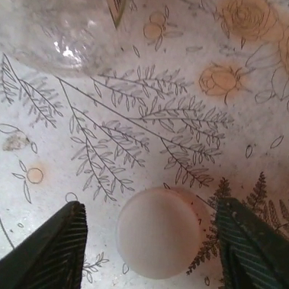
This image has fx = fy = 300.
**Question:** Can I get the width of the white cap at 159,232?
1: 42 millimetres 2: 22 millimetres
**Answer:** 1: 42 millimetres

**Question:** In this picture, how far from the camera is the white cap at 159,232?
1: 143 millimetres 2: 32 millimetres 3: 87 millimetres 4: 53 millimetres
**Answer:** 1: 143 millimetres

